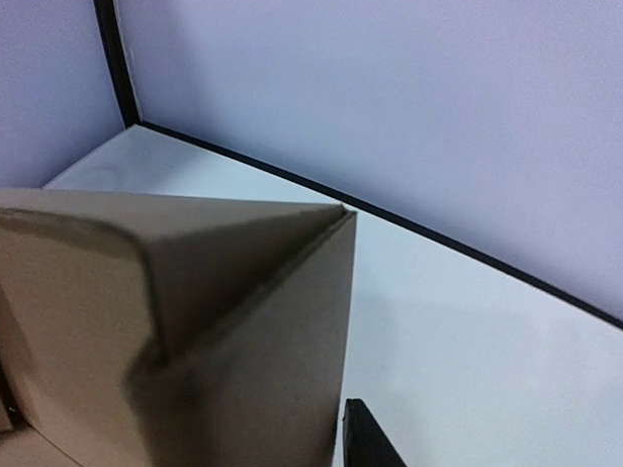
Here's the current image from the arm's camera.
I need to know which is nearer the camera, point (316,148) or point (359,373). point (359,373)
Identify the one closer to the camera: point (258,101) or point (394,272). point (394,272)
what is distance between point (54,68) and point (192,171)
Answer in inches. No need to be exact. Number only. 15
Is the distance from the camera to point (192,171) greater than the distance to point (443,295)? yes
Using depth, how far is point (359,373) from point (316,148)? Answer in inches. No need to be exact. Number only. 13
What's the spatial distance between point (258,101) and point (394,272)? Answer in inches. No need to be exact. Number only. 13
